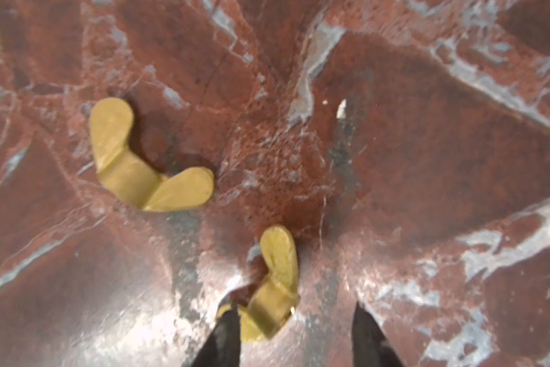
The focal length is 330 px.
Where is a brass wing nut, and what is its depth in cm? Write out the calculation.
Position in the image: (140, 185)
Edge pixels: (89, 124), (193, 207)
Apparent size = sqrt((193 - 89)^2 + (207 - 124)^2) = 133 px
True size ≈ 3.6 cm
Distance = focal length * true size / apparent size = 330 * 3.6 / 133 = 8.9 cm
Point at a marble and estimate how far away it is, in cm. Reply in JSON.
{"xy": [451, 47], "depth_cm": 9.9}
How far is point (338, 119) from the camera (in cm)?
10.2
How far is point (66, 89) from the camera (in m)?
0.097
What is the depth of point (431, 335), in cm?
11.8
